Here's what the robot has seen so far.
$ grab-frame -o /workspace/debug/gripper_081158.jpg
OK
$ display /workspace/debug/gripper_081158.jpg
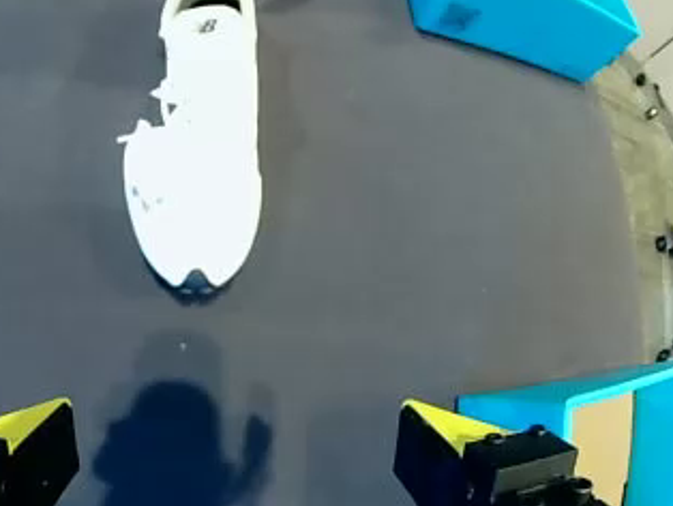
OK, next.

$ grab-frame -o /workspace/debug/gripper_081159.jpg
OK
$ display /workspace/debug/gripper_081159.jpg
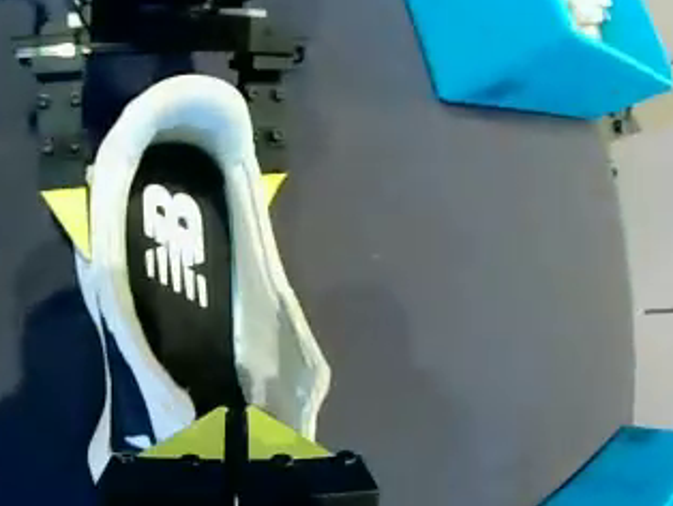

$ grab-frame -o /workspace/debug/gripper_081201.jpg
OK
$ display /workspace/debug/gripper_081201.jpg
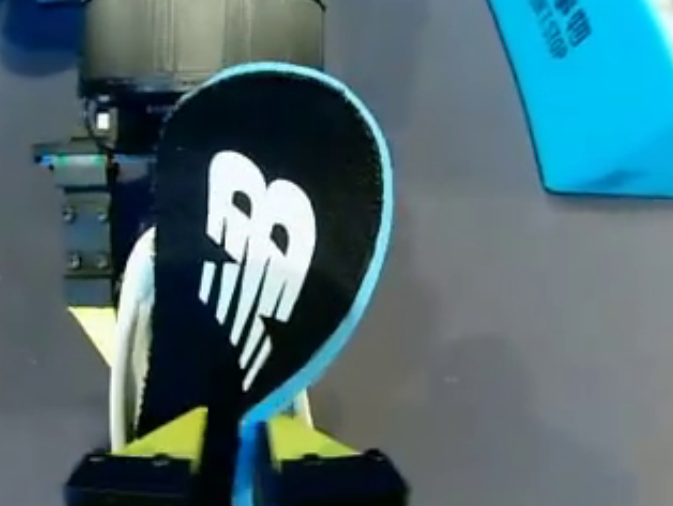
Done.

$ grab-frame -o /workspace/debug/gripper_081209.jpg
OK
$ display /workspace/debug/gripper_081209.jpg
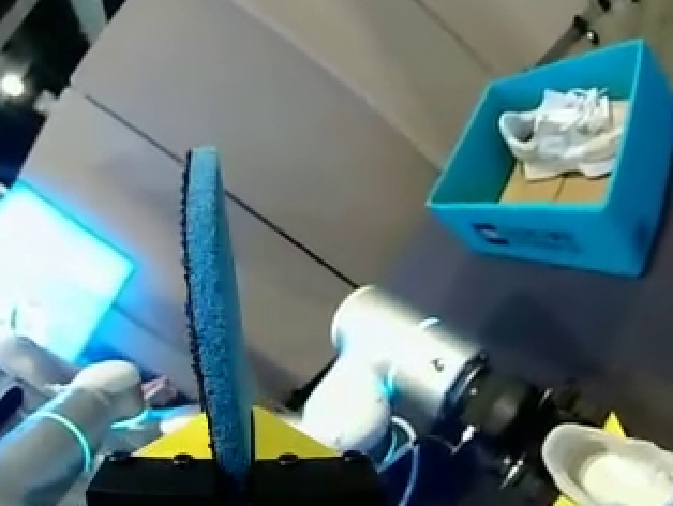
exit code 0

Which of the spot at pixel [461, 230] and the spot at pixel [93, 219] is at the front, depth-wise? the spot at pixel [461, 230]
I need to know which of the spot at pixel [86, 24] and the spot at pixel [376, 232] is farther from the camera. the spot at pixel [86, 24]
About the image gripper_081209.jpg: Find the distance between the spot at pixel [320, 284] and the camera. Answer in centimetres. about 207.5 centimetres
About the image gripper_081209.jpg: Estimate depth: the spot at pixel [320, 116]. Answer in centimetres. about 183.7 centimetres
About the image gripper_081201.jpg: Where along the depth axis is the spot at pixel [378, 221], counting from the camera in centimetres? about 10.3 centimetres
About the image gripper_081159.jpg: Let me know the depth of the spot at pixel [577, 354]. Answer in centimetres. about 43.7 centimetres
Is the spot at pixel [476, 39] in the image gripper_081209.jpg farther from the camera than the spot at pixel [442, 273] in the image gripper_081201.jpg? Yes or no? yes
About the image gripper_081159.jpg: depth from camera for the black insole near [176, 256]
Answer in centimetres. about 20.6 centimetres
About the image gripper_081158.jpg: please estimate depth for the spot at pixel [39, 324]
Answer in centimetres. about 29.7 centimetres
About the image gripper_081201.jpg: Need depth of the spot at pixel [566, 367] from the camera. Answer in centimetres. about 28.9 centimetres
